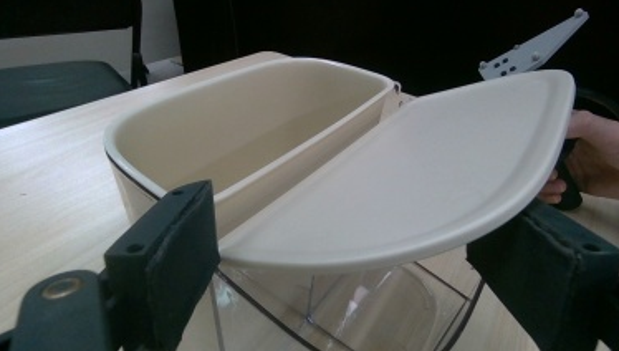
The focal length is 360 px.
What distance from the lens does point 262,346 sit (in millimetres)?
220

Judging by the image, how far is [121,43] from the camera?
1663mm

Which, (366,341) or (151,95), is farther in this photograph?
(151,95)

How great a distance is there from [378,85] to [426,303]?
0.515 ft

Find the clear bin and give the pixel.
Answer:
(355, 328)

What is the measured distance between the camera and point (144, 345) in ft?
0.218

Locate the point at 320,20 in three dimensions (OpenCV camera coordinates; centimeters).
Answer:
(3.2, -46.8, 109.0)

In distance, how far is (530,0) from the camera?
720mm

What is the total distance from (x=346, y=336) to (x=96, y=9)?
3.311ft

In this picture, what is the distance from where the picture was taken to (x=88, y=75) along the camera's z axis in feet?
3.702

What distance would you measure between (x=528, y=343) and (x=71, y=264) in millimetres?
322

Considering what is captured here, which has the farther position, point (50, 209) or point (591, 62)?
point (591, 62)

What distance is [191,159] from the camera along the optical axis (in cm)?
19.3

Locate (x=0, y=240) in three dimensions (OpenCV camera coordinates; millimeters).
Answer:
(-232, 49, 266)

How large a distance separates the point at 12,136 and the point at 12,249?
183 mm

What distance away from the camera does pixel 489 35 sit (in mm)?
795

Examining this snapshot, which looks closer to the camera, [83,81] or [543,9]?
[543,9]

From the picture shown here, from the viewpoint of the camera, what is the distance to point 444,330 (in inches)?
9.47
